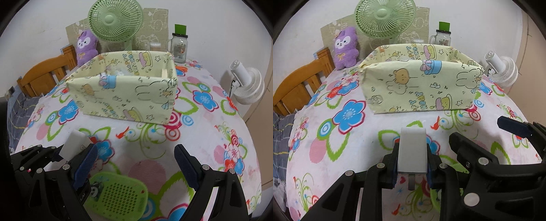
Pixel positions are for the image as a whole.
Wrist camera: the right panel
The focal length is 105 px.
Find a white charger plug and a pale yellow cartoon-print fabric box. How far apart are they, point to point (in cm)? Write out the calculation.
White charger plug: pixel (412, 147), depth ~ 9.1 cm
Pale yellow cartoon-print fabric box: pixel (421, 85), depth ~ 14.4 cm
Difference in the image plane ~ 7.6 cm
Depth difference = 14.4 - 9.1 = 5.3 cm
Straight-line distance = sqrt(difference in the image plane**2 + depth difference**2) = sqrt(7.6**2 + 5.3**2) = 9.3 cm
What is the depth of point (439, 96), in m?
0.163
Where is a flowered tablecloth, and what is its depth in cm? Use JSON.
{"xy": [358, 144], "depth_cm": 15.4}
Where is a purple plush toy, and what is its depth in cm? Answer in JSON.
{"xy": [345, 47], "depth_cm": 32.5}
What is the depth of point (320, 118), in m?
0.193
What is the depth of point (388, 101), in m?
0.168
